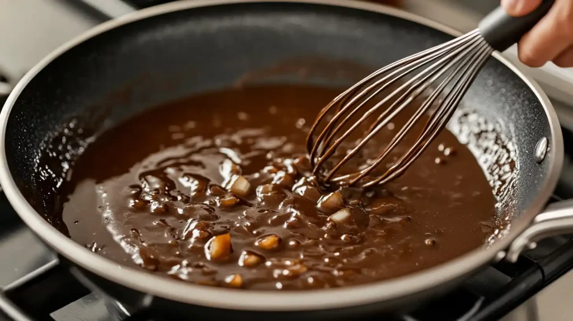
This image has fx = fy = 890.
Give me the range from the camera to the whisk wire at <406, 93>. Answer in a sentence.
Relative to the camera, the whisk wire at <406, 93> sits at a depth of 44.4 centimeters.
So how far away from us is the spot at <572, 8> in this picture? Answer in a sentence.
The estimated depth of the spot at <572, 8> from the camera is 40.3 centimeters.
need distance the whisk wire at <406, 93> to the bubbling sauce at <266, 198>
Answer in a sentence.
The estimated distance from the bubbling sauce at <266, 198> to the whisk wire at <406, 93> is 9.2 centimeters.
